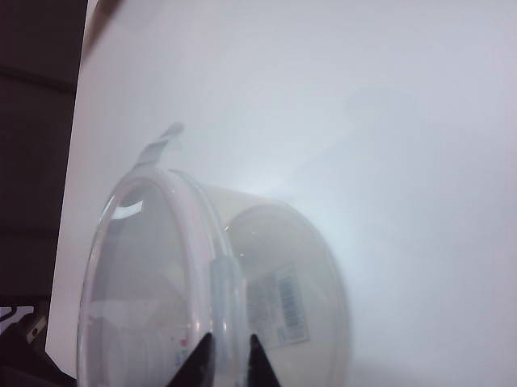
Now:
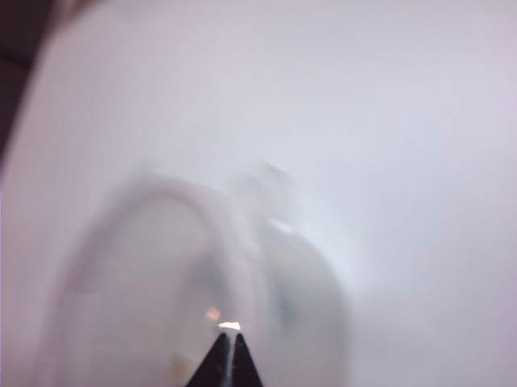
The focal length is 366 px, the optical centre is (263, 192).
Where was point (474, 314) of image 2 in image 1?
[488, 294]
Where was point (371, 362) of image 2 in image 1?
[380, 358]
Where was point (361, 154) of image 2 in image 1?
[348, 123]
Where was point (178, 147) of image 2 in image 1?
[183, 148]
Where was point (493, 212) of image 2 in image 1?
[498, 167]
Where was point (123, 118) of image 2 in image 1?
[136, 129]
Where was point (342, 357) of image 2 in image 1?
[350, 354]
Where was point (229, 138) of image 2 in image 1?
[224, 130]
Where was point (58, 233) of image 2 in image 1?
hidden
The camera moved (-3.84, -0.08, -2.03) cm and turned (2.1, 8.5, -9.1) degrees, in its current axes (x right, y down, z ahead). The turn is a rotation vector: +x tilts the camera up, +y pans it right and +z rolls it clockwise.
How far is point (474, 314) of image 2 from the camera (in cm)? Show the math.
In image 1: (488, 294)
Lens distortion: small
Without the rotation = (488, 294) rotated by (-2.1, -8.5, 9.1) degrees = (403, 329)
Disparity in x = 403 − 474 = -71 px
Pixels from centre = 403 − 263 = 140 px
Depth = (focal length × move right − pixels from centre × move ahead) / disparity = (366 × (-3.84) − 140 × (-2.03)) / (-71) = (-1405.44 − (-284.2)) / (-71) = -1121.24 / (-71) = 15.8 cm
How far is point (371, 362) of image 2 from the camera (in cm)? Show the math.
In image 1: (380, 358)
Lens distortion: small
Without the rotation = (380, 358) rotated by (-2.1, -8.5, 9.1) degrees = (296, 381)
Disparity in x = 296 − 371 = -75 px
Pixels from centre = 296 − 263 = 33 px
Depth = (focal length × move right − pixels from centre × move ahead) / disparity = (366 × (-3.84) − 33 × (-2.03)) / (-75) = (-1405.44 − (-66.99)) / (-75) = -1338.45 / (-75) = 17.8 cm
